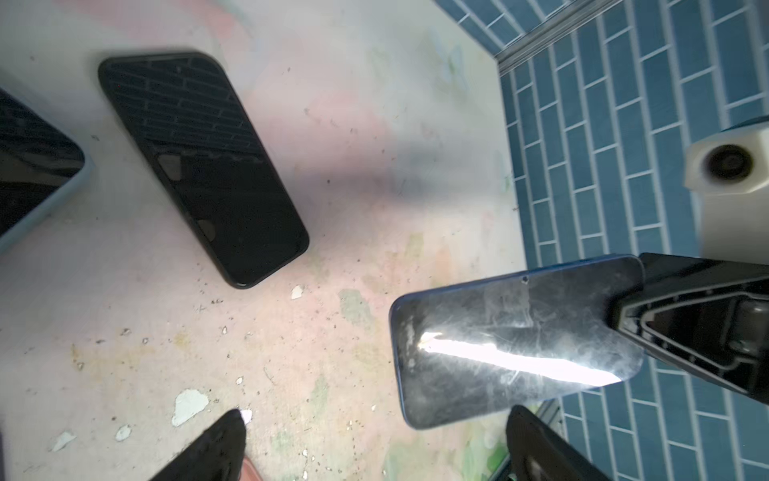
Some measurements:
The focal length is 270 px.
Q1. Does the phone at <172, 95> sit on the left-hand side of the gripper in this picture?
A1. yes

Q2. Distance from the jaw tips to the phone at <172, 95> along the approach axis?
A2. About 14.4 centimetres along the axis.

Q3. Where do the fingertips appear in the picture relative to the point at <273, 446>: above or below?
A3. The fingertips appear above the point at <273, 446> in the picture.

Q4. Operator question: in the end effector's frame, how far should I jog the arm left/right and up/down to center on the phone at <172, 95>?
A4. Go 13.0 centimetres left and 10.0 centimetres up.

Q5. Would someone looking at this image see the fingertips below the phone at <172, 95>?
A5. Yes.

